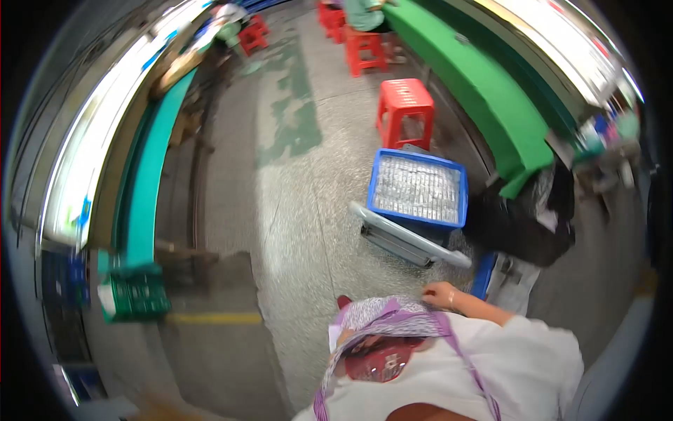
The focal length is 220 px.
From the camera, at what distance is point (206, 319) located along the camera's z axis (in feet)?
4.94

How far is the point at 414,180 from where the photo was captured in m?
1.11

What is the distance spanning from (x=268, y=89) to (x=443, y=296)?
90.45 inches

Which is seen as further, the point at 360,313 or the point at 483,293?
the point at 483,293

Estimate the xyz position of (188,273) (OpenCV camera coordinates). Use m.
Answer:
(-1.372, 0.496, 1.623)

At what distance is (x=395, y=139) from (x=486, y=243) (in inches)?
35.45

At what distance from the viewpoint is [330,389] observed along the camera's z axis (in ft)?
0.73

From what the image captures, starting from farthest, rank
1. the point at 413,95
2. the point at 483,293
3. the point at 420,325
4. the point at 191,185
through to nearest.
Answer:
the point at 191,185 > the point at 413,95 > the point at 483,293 > the point at 420,325

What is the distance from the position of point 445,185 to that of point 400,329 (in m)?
1.02

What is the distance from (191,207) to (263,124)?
40.32 inches

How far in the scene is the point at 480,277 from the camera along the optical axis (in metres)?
1.09

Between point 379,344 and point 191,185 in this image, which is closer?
point 379,344

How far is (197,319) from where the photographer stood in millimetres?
1529

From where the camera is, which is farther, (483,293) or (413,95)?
(413,95)

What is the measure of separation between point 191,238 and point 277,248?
0.92m

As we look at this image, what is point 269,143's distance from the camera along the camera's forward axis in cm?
170.2

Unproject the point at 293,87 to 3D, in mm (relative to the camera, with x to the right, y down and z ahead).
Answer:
(-416, -1309, 1812)

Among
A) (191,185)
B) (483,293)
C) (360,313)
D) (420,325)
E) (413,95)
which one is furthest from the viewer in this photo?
(191,185)

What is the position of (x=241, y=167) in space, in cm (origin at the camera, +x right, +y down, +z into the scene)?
(-80.3, -45.1, 167.9)

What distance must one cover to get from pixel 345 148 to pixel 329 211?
1.646ft

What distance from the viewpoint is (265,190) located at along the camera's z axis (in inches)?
63.28

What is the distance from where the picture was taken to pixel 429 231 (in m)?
1.13

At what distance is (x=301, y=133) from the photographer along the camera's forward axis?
65.89 inches
